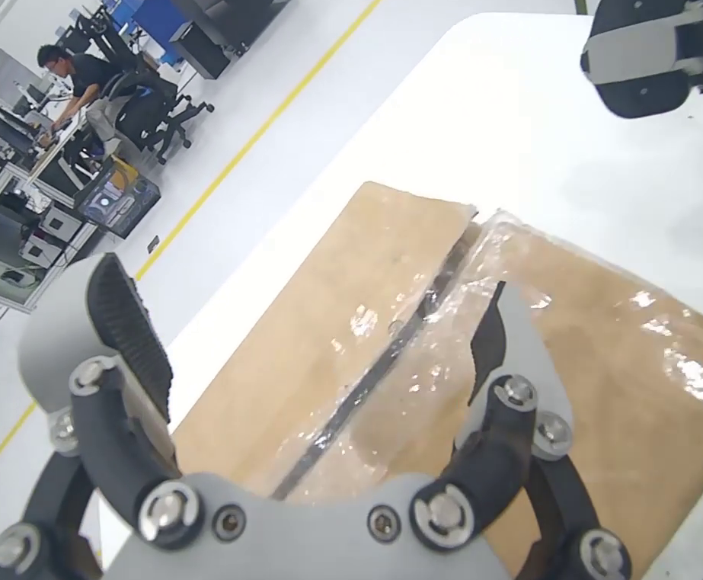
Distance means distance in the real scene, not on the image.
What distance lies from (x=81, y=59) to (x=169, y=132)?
85.4cm

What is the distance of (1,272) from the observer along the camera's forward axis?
2702mm

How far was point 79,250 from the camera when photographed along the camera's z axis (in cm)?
285.1

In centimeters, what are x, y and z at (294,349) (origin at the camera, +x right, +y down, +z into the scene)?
(-4.0, 4.2, 25.7)

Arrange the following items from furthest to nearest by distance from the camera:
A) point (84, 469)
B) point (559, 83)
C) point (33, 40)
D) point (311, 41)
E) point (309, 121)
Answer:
point (33, 40), point (311, 41), point (309, 121), point (559, 83), point (84, 469)

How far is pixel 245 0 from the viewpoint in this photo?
2.943 m

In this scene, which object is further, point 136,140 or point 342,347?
point 136,140

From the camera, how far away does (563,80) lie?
0.444 m

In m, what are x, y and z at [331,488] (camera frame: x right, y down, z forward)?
(-0.011, 0.108, 0.202)

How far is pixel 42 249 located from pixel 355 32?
9.780 ft

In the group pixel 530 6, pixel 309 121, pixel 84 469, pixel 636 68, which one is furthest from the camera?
pixel 309 121

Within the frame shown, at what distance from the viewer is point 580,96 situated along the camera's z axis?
0.421 m

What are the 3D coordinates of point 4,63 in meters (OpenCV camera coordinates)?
(-4.620, -3.013, 3.963)

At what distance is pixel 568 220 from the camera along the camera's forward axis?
1.214ft

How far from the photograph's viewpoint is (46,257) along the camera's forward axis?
277.1 cm

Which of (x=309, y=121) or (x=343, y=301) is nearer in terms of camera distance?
(x=343, y=301)

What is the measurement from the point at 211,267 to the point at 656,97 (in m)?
1.873

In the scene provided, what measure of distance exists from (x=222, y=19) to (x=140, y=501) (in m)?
3.921

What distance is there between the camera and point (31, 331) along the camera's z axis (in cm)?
8.2

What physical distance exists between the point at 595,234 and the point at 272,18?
153.00 inches

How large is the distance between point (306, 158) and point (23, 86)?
5.176m

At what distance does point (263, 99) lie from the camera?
2432 mm

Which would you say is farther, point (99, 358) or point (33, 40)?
point (33, 40)
